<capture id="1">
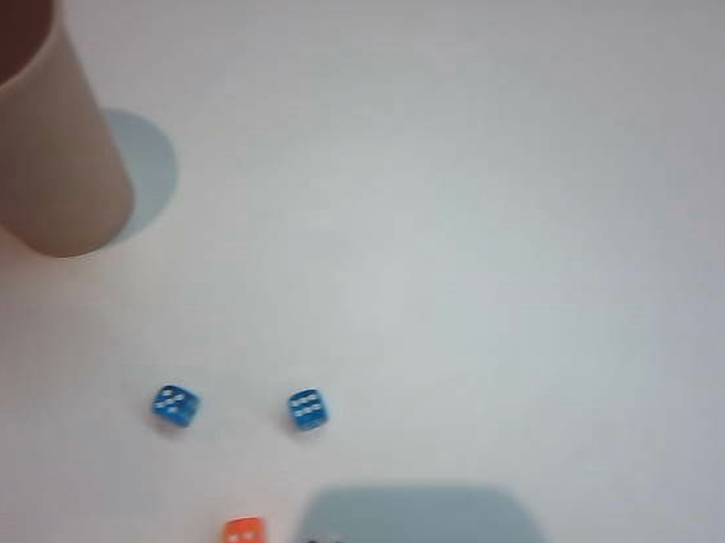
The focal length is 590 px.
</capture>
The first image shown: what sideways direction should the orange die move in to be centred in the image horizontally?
Right

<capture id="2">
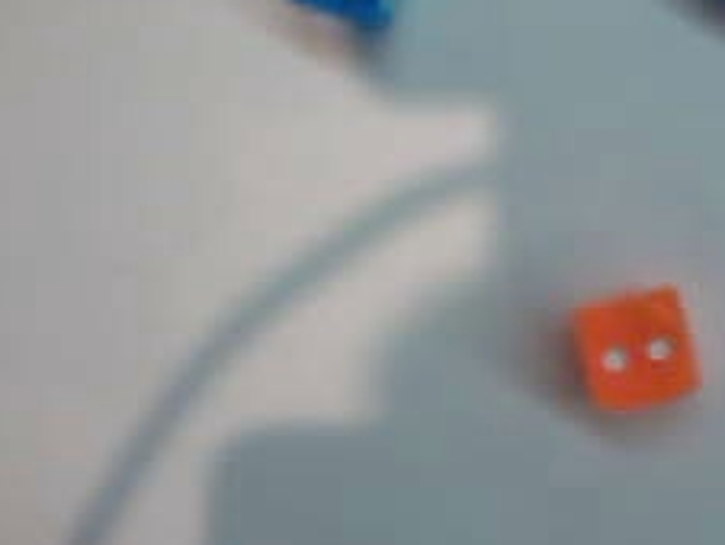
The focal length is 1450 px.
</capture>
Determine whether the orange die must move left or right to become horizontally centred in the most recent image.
Left

